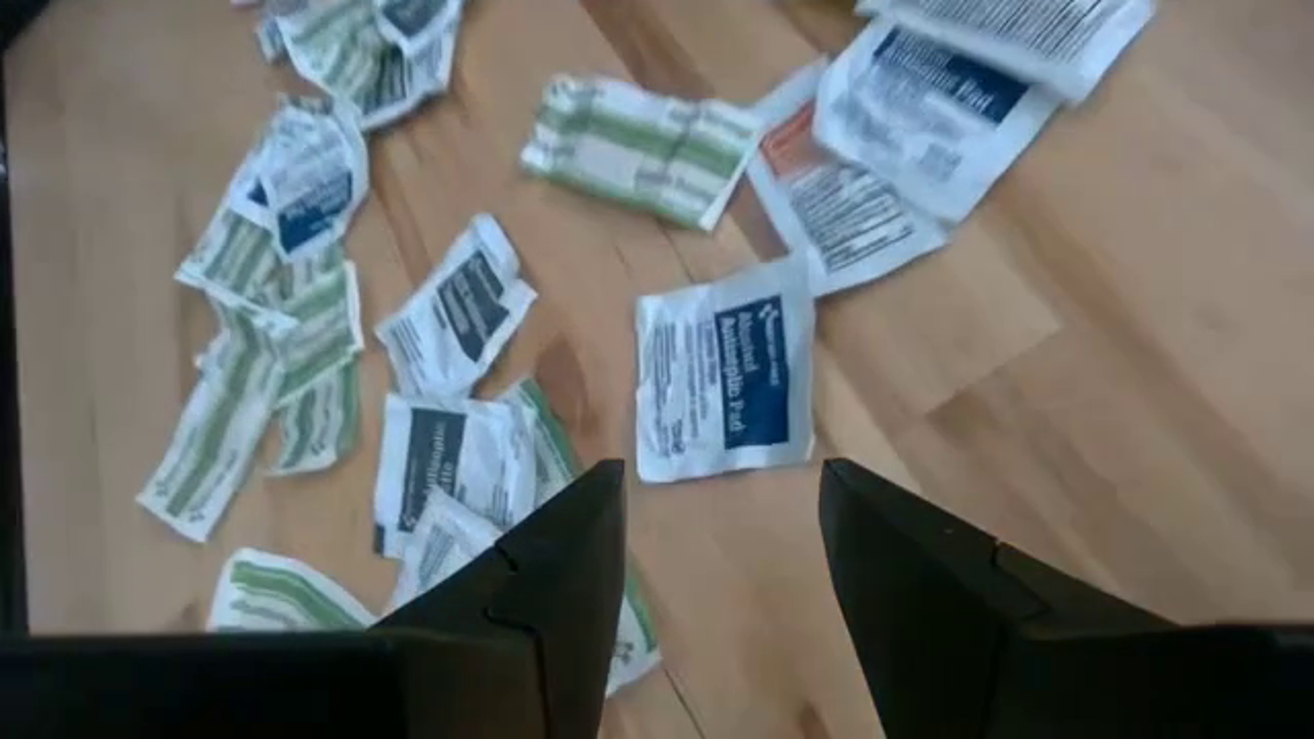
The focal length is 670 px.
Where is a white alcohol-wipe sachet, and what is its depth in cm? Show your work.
Pixel: (723, 329)
Opposite edges: (725, 280), (725, 471)
Apparent size = 471 - 280 = 191 px
Actual size: about 4.9 cm
Distance from the camera = focal length * actual size / apparent size = 670 * 4.9 / 191 = 17.2 cm
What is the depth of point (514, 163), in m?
0.21
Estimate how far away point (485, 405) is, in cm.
19.0
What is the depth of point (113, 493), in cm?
26.0
